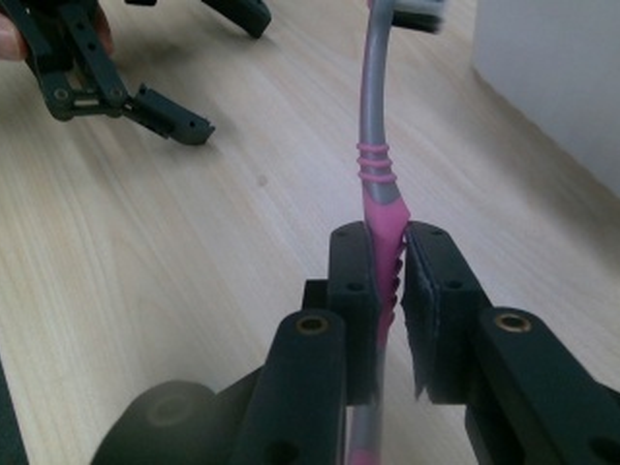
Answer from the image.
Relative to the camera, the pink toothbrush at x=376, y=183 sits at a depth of 88mm.
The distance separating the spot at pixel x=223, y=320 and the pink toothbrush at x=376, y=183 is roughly 130mm.
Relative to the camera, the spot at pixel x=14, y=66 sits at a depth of 309mm.
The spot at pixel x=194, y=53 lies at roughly 278mm from the camera.
